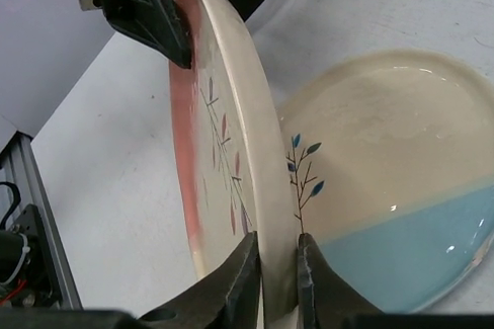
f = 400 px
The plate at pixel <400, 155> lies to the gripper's right.
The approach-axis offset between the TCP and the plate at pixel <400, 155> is 11 centimetres.
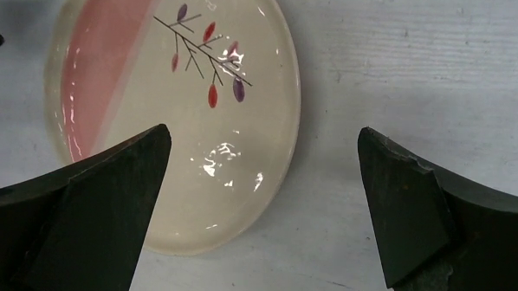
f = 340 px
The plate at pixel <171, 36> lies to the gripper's left.
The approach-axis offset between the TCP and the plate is 10 centimetres.
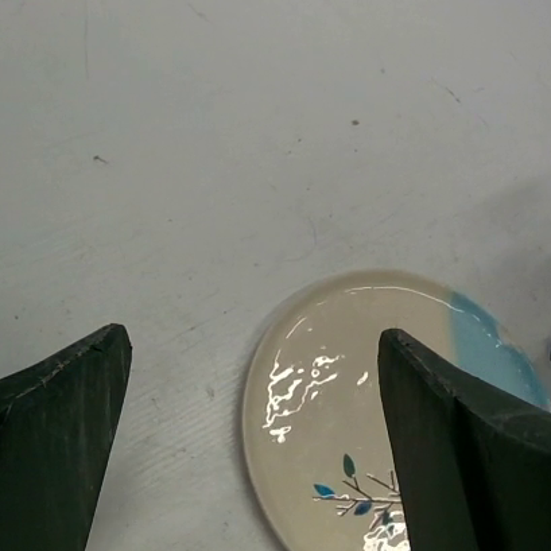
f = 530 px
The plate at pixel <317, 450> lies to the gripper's right.
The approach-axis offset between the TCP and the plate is 4 centimetres.
